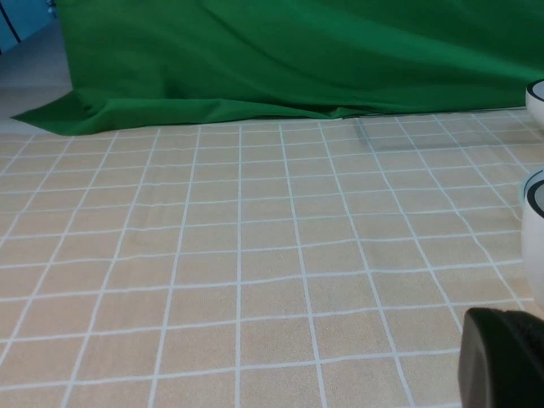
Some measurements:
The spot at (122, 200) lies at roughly 0.48 metres from the camera.
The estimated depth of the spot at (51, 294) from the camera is 0.37 metres.
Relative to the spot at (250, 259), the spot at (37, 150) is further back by 0.18 metres.
